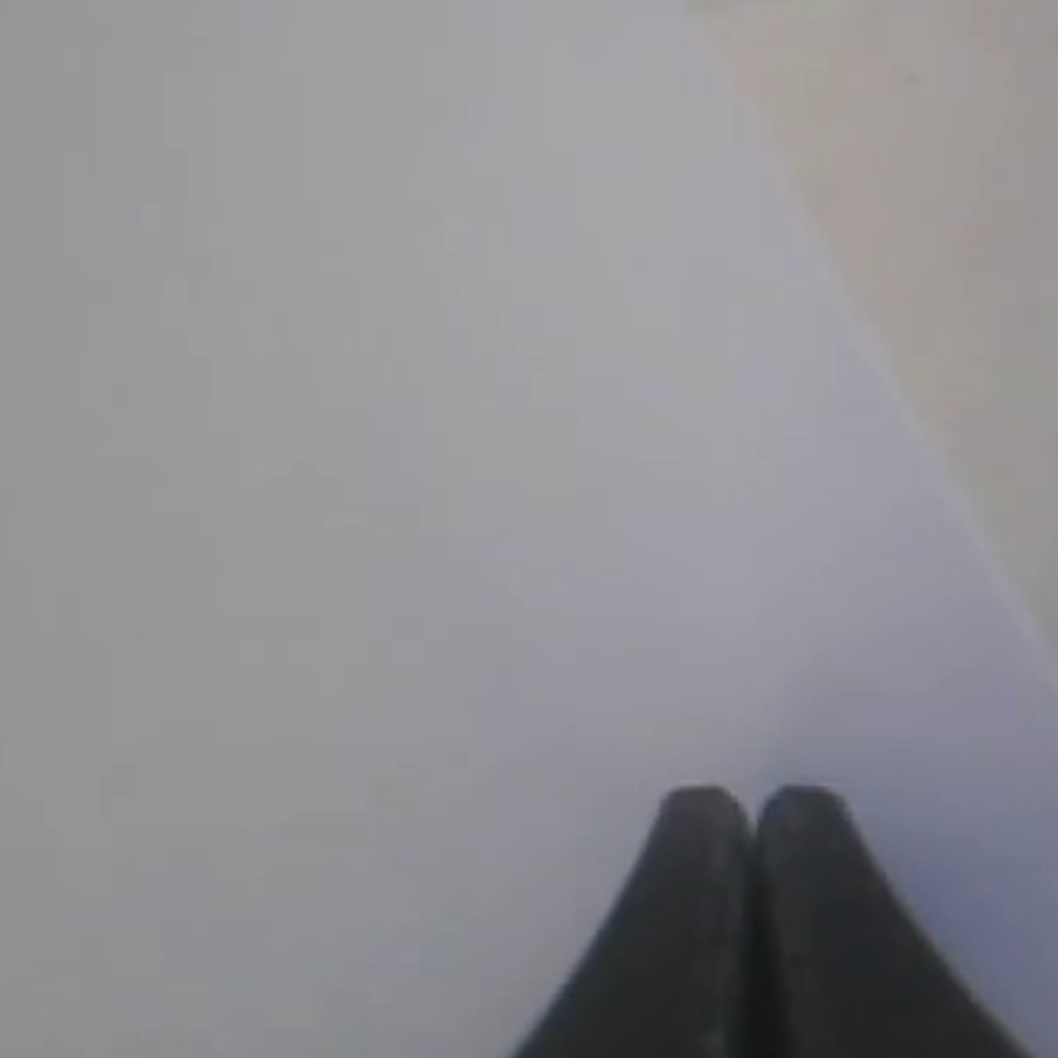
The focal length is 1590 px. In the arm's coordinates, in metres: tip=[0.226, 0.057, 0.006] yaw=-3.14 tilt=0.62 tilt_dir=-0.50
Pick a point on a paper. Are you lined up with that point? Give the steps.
Paper: at (302, 431)
Going straight down, the gripper lands at: (774, 926)
Gap right in the picture ~ -0.053 m
Gap up in the picture ~ 0.036 m
Picture right, in the arm's axes = (cos(yaw), sin(yaw)) = (cos(-3.14), sin(-3.14)) = (-1.000, -0.002)
Picture up, in the arm's axes = (-sin(yaw), cos(yaw)) = (0.002, -1.000)
Move = gap right * picture right + gap up * picture up = -0.053 * (-1.000, -0.002) + 0.036 * (0.002, -1.000) = (0.053, -0.036) m
Goal = tip + move = (0.226, 0.057) + (0.053, -0.036) = (0.279, 0.021) m
Length of the move = sqrt(0.053**2 + (-0.036)**2) = 0.064 m
Lined up (within 0.02 m)? 0.064 >= 0.02, so no
